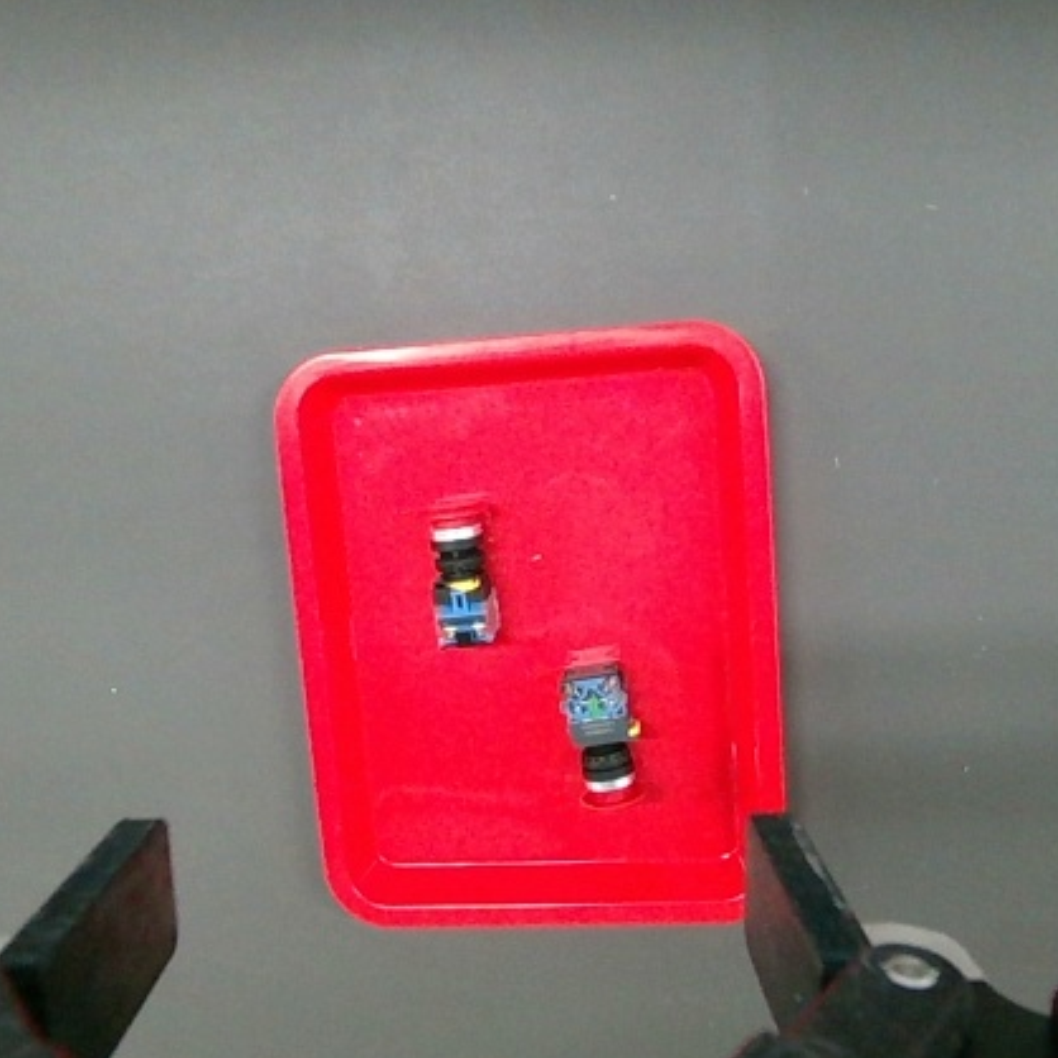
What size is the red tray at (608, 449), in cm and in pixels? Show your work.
True size ≈ 33.1 cm
Edges: (515, 338), (560, 923)
Size in the image = √((560 − 515)² + (923 − 338)²) = 587 px
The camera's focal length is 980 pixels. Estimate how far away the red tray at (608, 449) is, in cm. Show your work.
Depth = focal length × true size / size in the image = 980 × 33.1 / 587 = 55.3 cm
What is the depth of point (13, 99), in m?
0.563
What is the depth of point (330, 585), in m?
0.562
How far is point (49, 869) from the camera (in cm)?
62.2
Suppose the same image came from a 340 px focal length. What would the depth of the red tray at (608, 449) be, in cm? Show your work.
Depth = focal length × true size / size in the image = 340 × 33.1 / 587 = 19.2 cm
